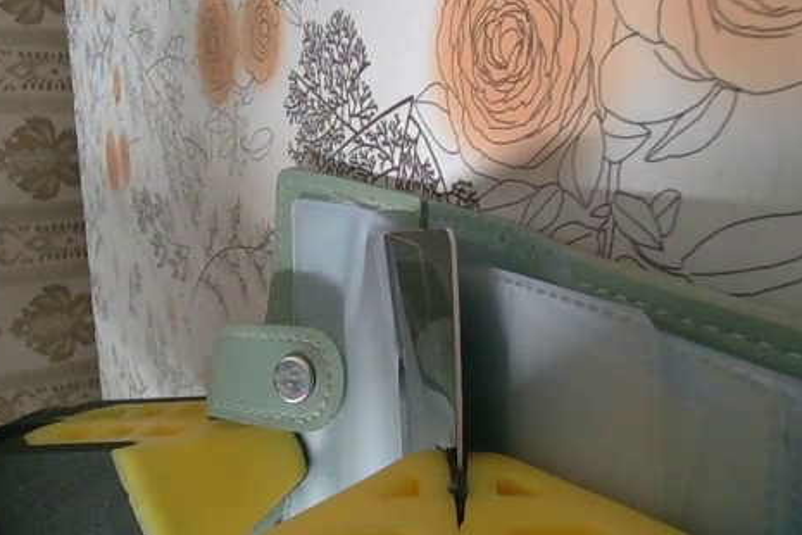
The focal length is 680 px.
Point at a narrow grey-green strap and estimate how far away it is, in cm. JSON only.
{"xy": [276, 378], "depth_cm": 14.3}
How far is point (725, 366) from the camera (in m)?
0.07
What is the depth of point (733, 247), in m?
0.08
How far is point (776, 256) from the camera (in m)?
0.07
